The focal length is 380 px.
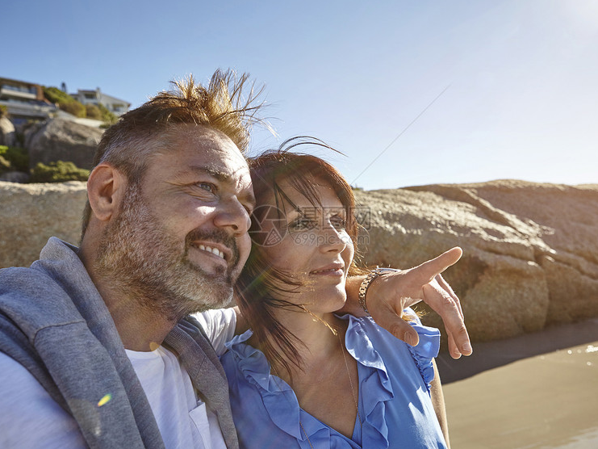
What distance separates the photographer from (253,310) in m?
1.94

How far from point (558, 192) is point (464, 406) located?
398cm

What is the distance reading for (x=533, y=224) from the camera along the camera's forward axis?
4580 mm

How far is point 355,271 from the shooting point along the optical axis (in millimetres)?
2353

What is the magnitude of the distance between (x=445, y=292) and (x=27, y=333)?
144 cm

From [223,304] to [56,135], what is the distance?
23.6 m

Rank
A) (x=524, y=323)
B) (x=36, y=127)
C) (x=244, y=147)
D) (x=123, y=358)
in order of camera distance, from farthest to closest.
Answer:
(x=36, y=127)
(x=524, y=323)
(x=244, y=147)
(x=123, y=358)

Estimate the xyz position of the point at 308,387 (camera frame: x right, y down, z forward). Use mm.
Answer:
(45, 732, 1705)

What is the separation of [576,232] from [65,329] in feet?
17.8

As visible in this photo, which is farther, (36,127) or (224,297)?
(36,127)

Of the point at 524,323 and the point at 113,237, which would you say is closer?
the point at 113,237

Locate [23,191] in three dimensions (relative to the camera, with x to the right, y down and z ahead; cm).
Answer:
(-250, -30, 352)

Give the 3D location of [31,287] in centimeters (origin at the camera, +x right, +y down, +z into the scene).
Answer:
(-74, 17, 108)

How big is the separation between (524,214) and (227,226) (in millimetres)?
4556

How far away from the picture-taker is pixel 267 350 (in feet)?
5.87

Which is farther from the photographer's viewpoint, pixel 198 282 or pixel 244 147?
pixel 244 147

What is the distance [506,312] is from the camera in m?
3.81

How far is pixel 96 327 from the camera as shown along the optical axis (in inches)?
45.1

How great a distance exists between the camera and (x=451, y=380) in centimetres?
309

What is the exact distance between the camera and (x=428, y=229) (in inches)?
152

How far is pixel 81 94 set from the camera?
56872 millimetres

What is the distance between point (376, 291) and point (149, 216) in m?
1.03

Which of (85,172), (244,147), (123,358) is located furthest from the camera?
(85,172)
